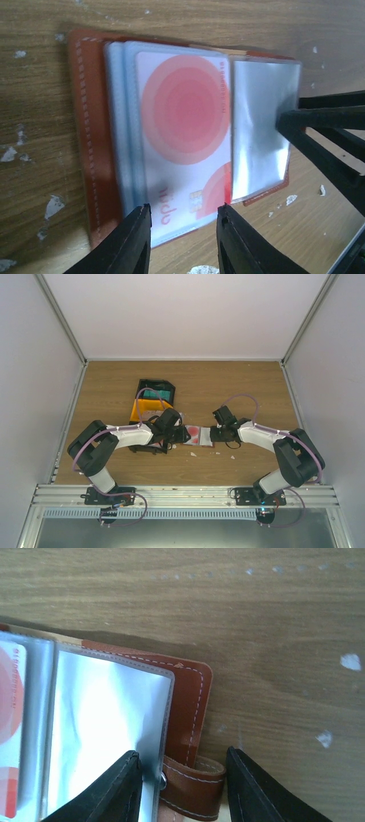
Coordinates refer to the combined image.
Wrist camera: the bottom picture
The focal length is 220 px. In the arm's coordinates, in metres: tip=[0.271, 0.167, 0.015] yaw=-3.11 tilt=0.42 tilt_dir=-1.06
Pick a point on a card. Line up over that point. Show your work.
Card: pixel (8, 719)
Where the gripper would land: (184, 762)
Error right in the picture ≈ -0.080 m
Error up in the picture ≈ 0.018 m
Picture right, in the arm's axes = (cos(yaw), sin(yaw)) = (cos(-3.11), sin(-3.11)) = (-1.000, -0.032)
Picture up, in the arm's axes = (-sin(yaw), cos(yaw)) = (0.032, -1.000)
Move = error right × picture right + error up × picture up = -0.080 × (-1.000, -0.032) + 0.018 × (0.032, -1.000) = (0.081, -0.015) m
Target = tip + move = (0.271, 0.167) + (0.081, -0.015) = (0.352, 0.152) m
Length of the move = √(0.081² + (-0.015)²) = 0.082 m
Lined up to begin with (within 0.02 m)? 0.082 ≥ 0.02, so no
